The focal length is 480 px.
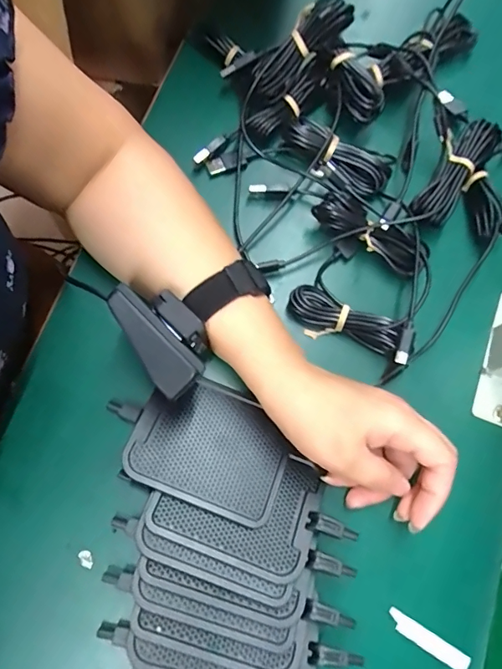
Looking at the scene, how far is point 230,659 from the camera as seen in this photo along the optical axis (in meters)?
0.271

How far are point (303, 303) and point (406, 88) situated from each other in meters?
0.195

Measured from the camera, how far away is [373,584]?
30.3 centimetres

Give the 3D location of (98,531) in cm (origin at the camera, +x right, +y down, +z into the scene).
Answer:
(-9.8, 12.6, 30.6)

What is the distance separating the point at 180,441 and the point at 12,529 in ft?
0.386

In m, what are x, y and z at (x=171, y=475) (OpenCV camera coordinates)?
(-0.050, 0.088, 0.299)

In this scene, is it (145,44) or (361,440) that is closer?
(361,440)

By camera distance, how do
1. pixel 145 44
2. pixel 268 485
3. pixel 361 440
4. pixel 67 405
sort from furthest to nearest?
1. pixel 145 44
2. pixel 67 405
3. pixel 268 485
4. pixel 361 440

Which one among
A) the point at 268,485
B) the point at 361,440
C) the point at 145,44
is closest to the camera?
the point at 361,440

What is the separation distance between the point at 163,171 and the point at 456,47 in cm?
28.3

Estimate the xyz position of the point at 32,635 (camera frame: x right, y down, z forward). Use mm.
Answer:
(-133, 183, 289)

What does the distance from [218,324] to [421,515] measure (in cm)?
16.4

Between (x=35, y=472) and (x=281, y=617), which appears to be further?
(x=35, y=472)

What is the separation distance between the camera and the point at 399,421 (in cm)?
26.8

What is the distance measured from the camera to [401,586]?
30.8cm

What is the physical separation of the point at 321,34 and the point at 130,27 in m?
0.152

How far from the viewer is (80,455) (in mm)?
326

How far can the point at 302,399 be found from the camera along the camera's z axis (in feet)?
0.909

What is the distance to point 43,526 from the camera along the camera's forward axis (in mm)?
305

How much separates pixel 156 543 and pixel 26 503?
9.5cm

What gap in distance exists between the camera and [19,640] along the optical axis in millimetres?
288

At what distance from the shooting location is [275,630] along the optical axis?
275mm
